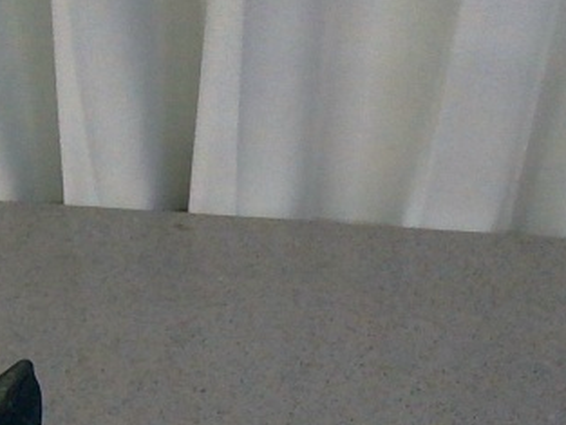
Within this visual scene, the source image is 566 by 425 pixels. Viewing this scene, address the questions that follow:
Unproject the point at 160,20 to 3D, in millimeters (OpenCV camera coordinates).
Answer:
(-106, -165, 624)

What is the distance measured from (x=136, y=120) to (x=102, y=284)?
157 mm

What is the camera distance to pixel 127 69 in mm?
623

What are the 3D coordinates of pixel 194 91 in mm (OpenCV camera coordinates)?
(-81, -110, 660)

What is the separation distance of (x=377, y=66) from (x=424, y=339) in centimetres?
23.7

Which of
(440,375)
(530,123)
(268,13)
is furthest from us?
(530,123)

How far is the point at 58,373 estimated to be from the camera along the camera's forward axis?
495 millimetres

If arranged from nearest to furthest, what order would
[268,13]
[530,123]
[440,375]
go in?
[440,375], [268,13], [530,123]

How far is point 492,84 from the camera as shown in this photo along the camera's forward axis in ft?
1.996

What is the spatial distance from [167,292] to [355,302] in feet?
0.500

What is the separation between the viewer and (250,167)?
667 millimetres

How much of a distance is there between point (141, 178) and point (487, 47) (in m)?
0.332

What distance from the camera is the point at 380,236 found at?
67.6 cm

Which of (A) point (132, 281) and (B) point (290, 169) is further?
(B) point (290, 169)

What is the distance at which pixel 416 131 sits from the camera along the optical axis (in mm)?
656

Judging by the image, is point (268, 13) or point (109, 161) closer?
point (268, 13)

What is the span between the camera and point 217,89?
2.035 ft

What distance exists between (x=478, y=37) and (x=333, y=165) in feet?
0.574

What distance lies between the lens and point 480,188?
0.668 meters

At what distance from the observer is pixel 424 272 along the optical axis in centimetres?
62.7

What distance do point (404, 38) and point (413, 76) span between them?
0.114 feet

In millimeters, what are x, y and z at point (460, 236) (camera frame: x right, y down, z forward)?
(166, 22, 681)
